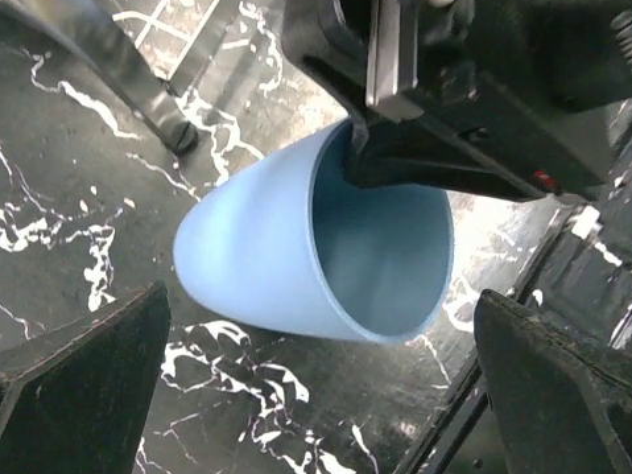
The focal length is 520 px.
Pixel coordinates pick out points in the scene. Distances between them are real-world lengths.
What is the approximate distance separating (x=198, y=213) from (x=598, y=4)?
0.165 meters

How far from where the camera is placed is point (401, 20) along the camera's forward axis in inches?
3.31

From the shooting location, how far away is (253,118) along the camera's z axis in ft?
1.100

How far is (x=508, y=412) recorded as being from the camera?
12.0 centimetres

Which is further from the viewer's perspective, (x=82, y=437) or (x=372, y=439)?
(x=372, y=439)

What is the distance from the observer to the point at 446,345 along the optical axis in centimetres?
32.5

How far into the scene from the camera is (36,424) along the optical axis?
8.3 centimetres

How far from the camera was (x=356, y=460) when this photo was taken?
0.317m

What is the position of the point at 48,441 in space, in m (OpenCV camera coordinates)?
(-0.045, 0.034, 0.087)

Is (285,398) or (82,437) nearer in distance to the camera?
(82,437)

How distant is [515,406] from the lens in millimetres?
115

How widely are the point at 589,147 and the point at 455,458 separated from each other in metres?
0.256

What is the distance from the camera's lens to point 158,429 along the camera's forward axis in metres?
0.314

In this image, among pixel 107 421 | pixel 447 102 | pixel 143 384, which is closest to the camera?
pixel 447 102

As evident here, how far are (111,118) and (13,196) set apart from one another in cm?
7.7

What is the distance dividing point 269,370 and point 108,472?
21.3 centimetres

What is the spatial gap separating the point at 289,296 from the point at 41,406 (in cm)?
8.6

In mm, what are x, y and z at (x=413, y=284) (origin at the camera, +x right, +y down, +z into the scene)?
(37, 18, 197)

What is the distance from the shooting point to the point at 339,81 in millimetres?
110

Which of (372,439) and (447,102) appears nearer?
(447,102)

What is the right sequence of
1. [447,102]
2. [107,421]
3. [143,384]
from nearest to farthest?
[447,102]
[107,421]
[143,384]

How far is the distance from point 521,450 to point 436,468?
0.757 ft

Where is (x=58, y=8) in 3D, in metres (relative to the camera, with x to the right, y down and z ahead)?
(-0.090, -0.080, 0.181)
